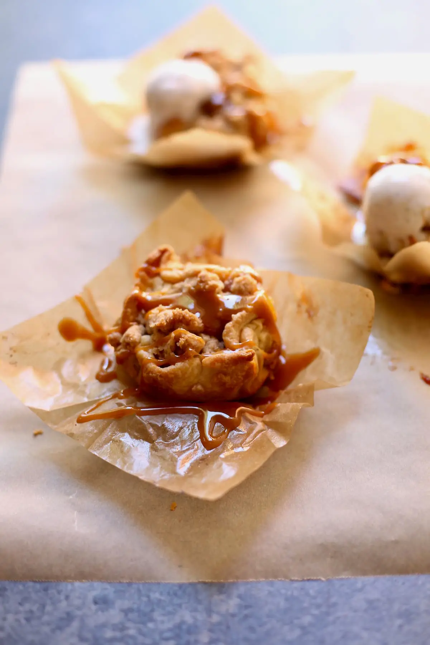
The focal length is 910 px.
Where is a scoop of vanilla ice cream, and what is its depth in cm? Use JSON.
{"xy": [179, 90], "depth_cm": 49.6}
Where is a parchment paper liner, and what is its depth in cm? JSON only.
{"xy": [192, 145], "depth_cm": 49.8}
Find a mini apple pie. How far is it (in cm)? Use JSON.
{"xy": [196, 331], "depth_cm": 38.4}
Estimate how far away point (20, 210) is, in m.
0.506
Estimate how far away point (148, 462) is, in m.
0.369
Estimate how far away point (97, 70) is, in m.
0.604
